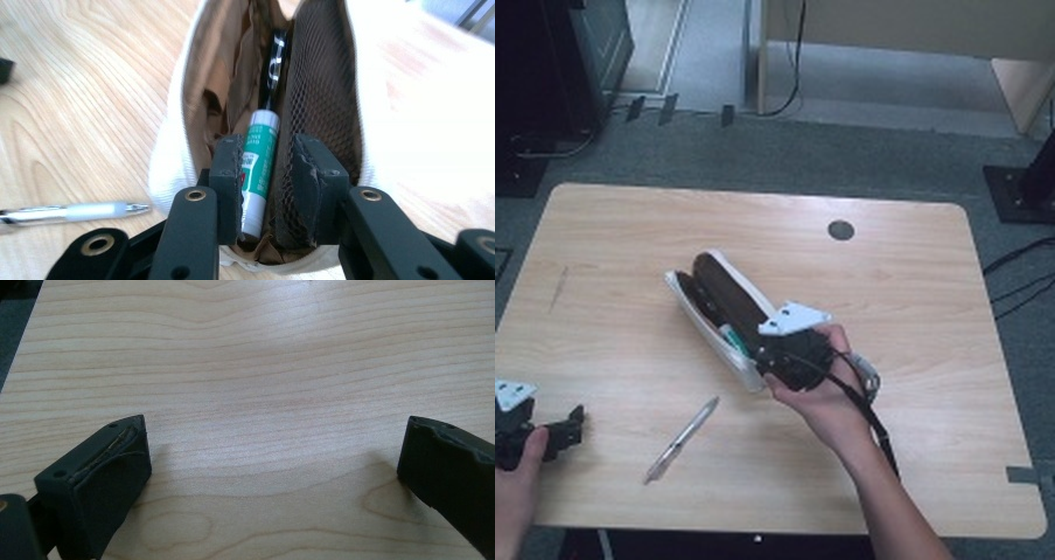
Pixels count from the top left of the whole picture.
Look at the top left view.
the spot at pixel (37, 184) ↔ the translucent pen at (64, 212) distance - 40 mm.
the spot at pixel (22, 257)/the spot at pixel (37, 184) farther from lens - The spot at pixel (37, 184).
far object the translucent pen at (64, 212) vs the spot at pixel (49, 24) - The spot at pixel (49, 24).
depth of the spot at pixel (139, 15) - 301 mm.
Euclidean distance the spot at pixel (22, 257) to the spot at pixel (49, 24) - 253 mm.
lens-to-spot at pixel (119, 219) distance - 174 mm.
